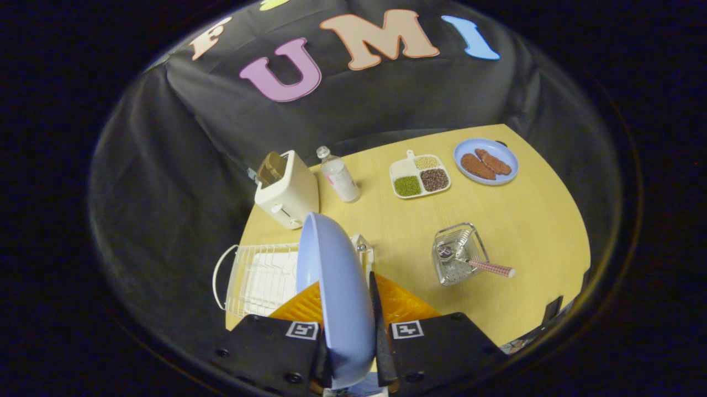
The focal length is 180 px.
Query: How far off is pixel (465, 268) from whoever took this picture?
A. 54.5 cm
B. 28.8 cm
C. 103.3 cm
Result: B.
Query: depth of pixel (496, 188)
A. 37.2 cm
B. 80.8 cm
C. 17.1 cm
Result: A.
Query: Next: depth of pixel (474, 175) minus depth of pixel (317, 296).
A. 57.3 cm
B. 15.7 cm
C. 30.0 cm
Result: C.
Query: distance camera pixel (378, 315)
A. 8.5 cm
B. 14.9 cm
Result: A.
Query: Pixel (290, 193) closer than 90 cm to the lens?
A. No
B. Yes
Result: B.
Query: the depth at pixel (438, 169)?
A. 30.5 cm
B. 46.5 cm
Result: B.
